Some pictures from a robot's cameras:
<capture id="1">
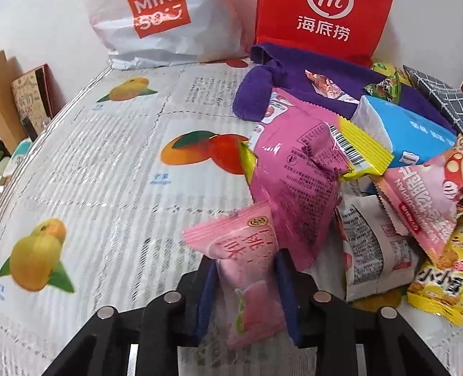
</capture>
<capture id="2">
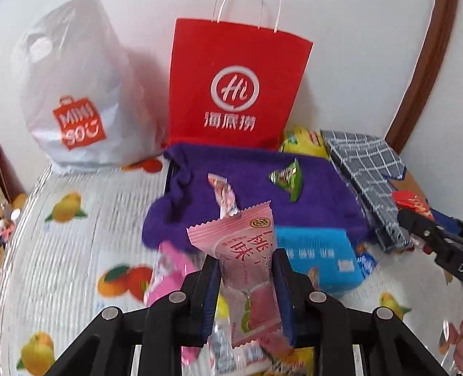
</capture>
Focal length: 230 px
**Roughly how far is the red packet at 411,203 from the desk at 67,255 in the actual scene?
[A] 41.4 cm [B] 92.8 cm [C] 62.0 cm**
A

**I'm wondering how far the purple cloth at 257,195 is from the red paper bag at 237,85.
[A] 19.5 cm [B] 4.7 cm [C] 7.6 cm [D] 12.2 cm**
A

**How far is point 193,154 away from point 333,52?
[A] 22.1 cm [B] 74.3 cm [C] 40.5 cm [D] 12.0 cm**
C

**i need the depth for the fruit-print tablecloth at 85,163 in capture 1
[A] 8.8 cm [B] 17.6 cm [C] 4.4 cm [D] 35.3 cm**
B

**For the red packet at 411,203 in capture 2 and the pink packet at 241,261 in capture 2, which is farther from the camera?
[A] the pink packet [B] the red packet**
B

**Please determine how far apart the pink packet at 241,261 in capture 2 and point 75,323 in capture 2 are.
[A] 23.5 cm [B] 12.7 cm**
A

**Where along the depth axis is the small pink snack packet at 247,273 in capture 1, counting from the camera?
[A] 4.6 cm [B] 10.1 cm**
B

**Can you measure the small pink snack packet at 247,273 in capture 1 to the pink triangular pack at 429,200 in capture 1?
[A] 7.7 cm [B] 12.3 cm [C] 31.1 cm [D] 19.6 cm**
B

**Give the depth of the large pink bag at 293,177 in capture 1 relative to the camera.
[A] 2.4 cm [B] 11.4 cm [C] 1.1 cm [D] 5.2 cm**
B

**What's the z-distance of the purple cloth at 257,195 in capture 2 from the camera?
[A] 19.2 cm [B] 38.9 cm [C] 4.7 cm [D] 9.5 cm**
B

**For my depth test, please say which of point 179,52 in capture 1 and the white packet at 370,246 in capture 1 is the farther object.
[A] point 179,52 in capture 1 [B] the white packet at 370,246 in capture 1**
A

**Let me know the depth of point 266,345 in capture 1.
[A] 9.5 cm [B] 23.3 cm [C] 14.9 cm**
A

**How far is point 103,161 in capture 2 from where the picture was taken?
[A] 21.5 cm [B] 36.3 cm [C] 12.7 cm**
B

